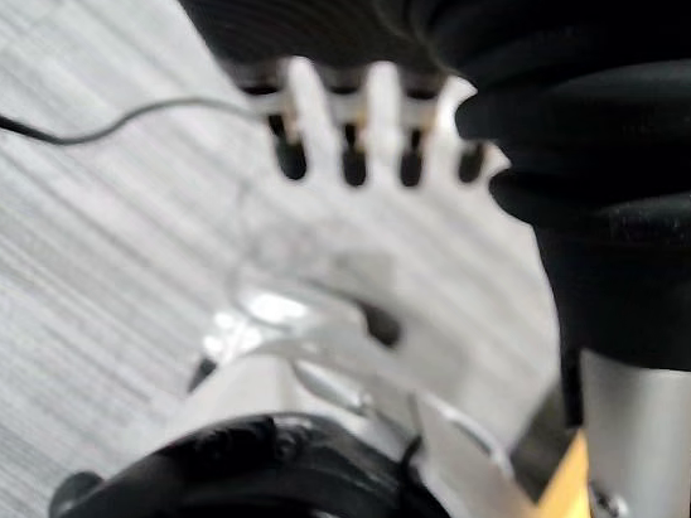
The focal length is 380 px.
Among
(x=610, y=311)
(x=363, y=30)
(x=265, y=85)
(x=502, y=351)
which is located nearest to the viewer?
(x=610, y=311)

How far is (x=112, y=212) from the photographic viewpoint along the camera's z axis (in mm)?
537

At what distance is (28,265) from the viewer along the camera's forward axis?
523mm

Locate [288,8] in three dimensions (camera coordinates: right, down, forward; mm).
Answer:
(-12, -55, 84)

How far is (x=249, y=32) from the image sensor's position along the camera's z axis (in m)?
0.093

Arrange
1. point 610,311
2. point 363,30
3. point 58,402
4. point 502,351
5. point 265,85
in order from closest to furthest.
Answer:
point 610,311 < point 363,30 < point 265,85 < point 58,402 < point 502,351

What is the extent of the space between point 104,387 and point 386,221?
451 mm

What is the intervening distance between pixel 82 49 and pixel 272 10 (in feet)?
2.048

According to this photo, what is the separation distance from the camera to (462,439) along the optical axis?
137 millimetres

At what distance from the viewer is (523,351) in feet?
2.027

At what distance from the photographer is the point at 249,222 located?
56.1 cm

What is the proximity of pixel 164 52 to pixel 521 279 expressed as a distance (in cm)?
64.8

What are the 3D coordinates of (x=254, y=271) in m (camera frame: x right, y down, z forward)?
(-0.131, 0.017, 0.559)

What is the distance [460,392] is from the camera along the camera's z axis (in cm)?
59.6

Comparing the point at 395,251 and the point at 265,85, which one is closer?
the point at 265,85

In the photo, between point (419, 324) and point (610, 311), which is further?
point (419, 324)

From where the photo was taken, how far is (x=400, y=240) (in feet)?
1.973

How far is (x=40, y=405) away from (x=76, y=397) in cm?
4.1

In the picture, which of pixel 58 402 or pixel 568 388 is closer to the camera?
pixel 568 388

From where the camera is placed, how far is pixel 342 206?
592 millimetres

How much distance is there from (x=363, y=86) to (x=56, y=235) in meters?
0.556

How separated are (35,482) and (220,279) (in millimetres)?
337

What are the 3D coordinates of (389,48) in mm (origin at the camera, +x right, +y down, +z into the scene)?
(11, -53, 96)
